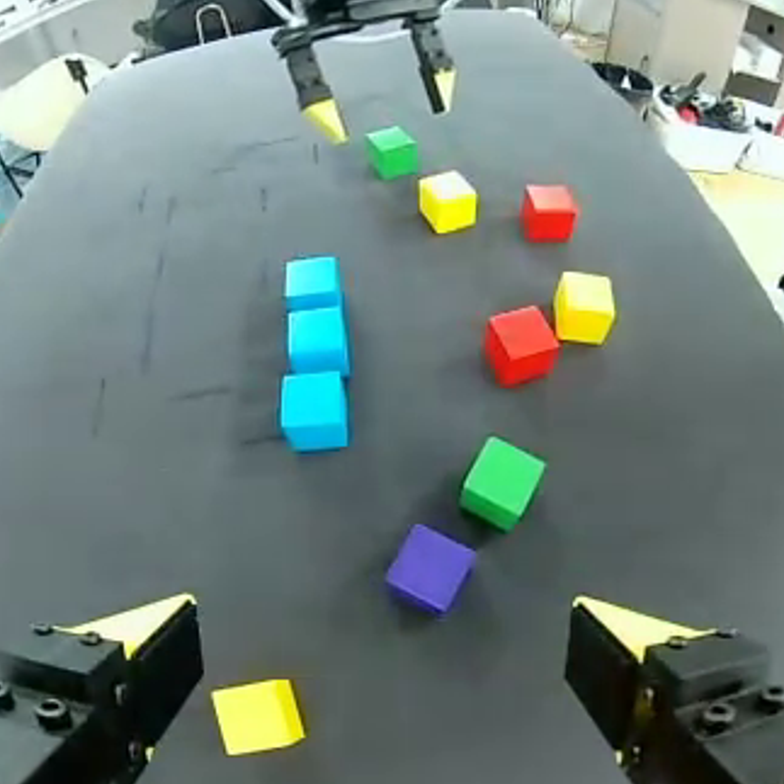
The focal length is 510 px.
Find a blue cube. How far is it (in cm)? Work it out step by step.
Position in the image: (314, 408)
Endpoints: (310, 375), (316, 450)
Size in the image = √((316 − 310)² + (450 − 375)²) = 75 px
Real size ≈ 3.9 cm
Distance from the camera = focal length × real size / size in the image = 510 × 3.9 / 75 = 26.5 cm
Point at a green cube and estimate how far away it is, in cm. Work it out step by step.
Position in the image: (501, 479)
Endpoints: (484, 517), (518, 450)
Size in the image = √((518 − 484)² + (517 − 450)²) = 75 px
Real size ≈ 3.5 cm
Distance from the camera = focal length × real size / size in the image = 510 × 3.5 / 75 = 23.8 cm
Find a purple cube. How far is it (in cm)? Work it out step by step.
Position in the image: (433, 566)
Endpoints: (412, 603), (445, 538)
Size in the image = √((445 − 412)² + (603 − 538)²) = 73 px
Real size ≈ 3.2 cm
Distance from the camera = focal length × real size / size in the image = 510 × 3.2 / 73 = 22.4 cm
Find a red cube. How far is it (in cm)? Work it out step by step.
Position in the image: (518, 345)
Endpoints: (509, 311), (532, 378)
Size in the image = √((532 − 509)² + (378 − 311)²) = 71 px
Real size ≈ 3.9 cm
Distance from the camera = focal length × real size / size in the image = 510 × 3.9 / 71 = 28.0 cm
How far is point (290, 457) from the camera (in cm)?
27.5
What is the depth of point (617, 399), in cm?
27.9
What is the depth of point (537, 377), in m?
0.288
